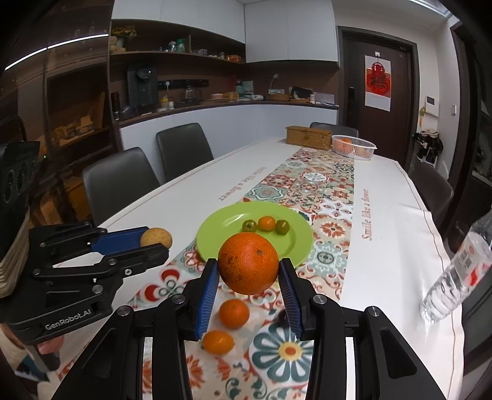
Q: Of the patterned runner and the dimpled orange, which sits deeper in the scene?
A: patterned runner
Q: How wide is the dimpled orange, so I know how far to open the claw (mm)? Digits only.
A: 36
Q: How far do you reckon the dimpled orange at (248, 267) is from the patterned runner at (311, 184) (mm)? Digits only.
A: 522
